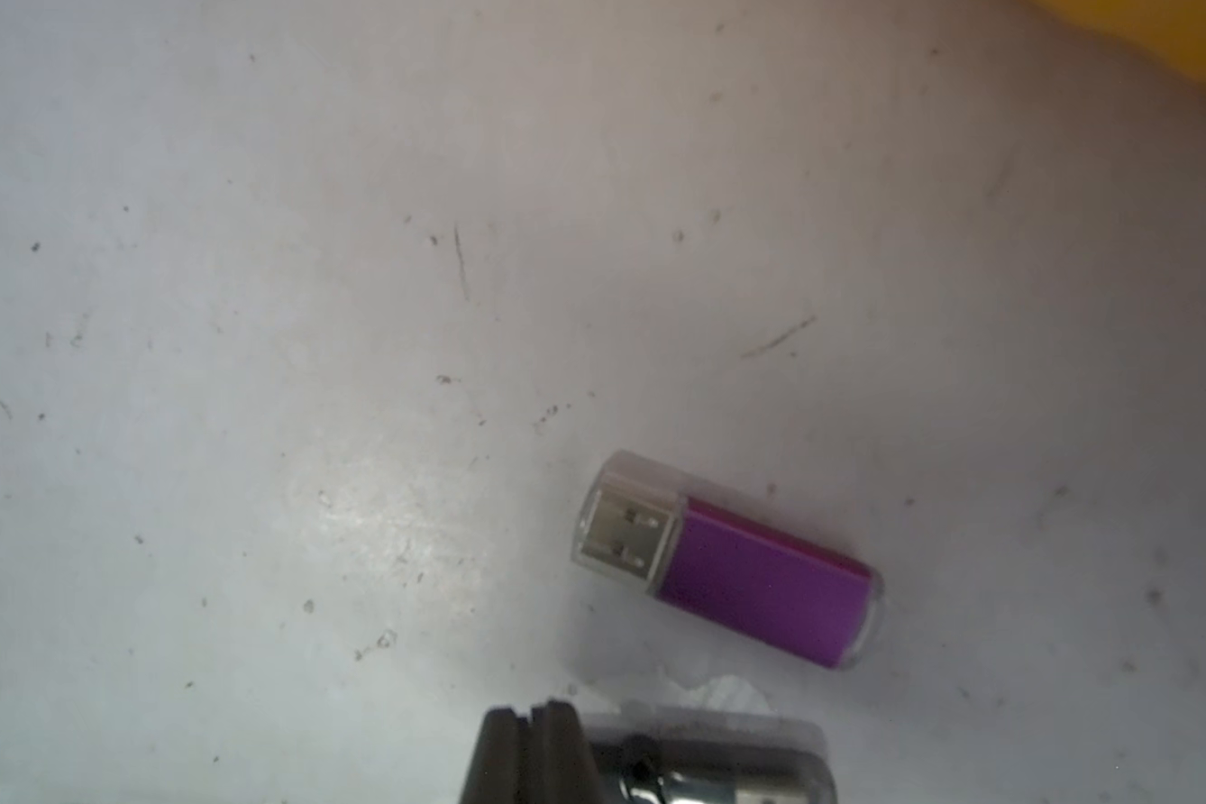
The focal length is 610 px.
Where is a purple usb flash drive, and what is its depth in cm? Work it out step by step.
Location: (717, 565)
Edges: (705, 618), (749, 520)
Span in pixels = sqrt((749 - 705)^2 + (618 - 520)^2) = 107 px
True span ≈ 1.7 cm
Depth = focal length * true span / span in pixels = 610 * 1.7 / 107 = 9.7 cm
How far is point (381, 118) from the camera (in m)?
0.109
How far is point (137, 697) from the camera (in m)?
0.134
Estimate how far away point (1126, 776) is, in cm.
10.1
